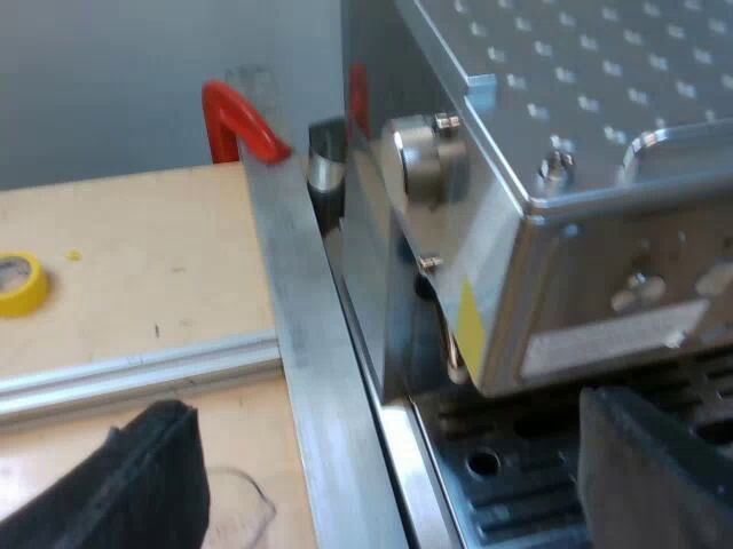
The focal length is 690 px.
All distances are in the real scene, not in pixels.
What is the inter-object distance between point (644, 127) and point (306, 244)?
382mm

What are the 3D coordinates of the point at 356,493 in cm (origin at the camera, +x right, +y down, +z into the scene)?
(-1.2, 12.3, 42.4)

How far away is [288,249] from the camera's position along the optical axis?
565 millimetres

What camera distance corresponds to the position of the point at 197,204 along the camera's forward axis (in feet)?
2.211

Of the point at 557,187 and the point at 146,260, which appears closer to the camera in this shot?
the point at 557,187

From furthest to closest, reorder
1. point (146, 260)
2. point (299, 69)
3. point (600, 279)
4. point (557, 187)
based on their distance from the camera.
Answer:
1. point (299, 69)
2. point (146, 260)
3. point (600, 279)
4. point (557, 187)

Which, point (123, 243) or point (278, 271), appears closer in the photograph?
point (278, 271)

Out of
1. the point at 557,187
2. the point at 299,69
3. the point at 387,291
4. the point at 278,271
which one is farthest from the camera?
the point at 299,69

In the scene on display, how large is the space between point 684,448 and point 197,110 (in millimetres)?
748

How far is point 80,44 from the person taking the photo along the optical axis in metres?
0.686

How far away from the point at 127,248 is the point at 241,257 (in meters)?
0.104

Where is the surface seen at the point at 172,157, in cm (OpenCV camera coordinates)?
(-23.2, -15.4, 79.5)

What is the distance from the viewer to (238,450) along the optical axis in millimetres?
497

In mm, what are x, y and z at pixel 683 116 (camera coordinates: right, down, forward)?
(96, -55, 219)

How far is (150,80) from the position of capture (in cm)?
73.1

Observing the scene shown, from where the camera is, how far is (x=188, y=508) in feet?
0.361

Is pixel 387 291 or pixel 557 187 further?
pixel 387 291

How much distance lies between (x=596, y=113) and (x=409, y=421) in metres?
0.279

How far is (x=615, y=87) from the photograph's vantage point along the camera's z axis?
0.747ft

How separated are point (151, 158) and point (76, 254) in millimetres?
202

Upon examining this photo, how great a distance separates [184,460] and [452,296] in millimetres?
180

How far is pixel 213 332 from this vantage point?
569 mm

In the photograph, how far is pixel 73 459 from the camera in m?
0.492
